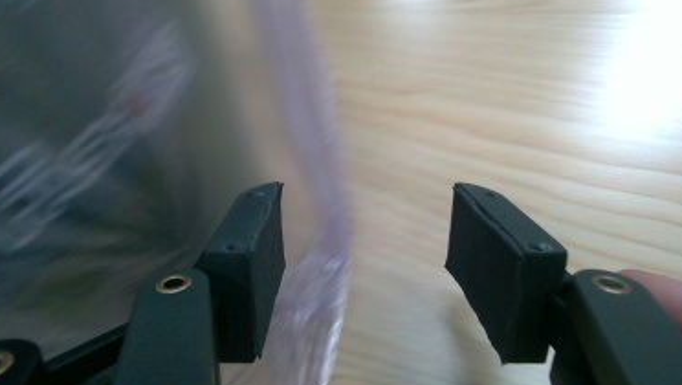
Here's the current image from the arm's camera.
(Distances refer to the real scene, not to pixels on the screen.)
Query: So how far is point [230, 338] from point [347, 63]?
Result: Roughly 18.2 centimetres in a straight line.
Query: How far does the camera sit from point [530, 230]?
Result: 7.7 centimetres, roughly.
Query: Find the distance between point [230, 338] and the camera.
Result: The depth is 7.5 centimetres.
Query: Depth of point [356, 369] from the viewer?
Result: That's 11.9 centimetres.
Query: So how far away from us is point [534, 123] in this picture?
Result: Depth: 16.6 centimetres.
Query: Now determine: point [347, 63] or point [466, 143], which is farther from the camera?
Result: Point [347, 63] is farther.
